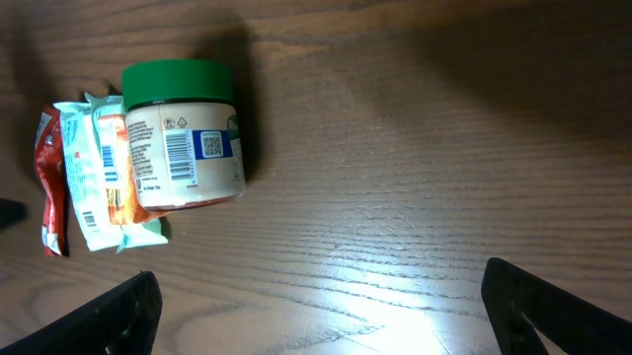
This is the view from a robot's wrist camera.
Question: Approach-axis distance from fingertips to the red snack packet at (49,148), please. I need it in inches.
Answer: 7.9

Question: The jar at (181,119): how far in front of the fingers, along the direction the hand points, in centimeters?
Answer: 10.4

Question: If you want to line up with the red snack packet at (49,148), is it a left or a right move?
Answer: left

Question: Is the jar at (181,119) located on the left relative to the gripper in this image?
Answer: yes

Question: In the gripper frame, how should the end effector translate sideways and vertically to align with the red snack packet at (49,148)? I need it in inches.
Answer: left 9.5 and down 1.0

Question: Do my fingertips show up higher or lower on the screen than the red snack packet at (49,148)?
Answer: lower

